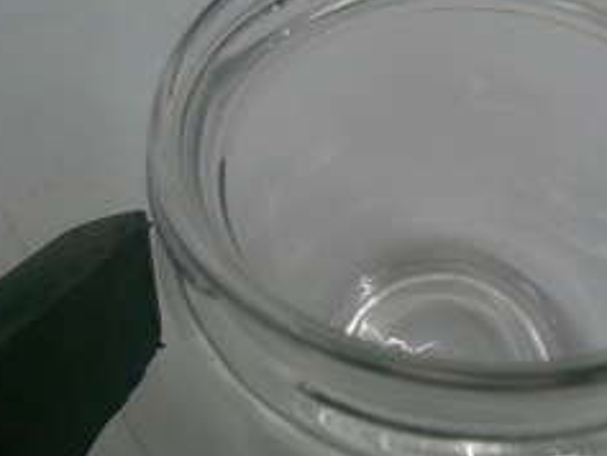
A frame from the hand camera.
| closer one (the surface at [21, 55], the surface at [37, 193]) | the surface at [37, 193] |
| depth at the surface at [349, 147] | 190 millimeters |
| the surface at [252, 423] distance from viewpoint | 148 millimeters |
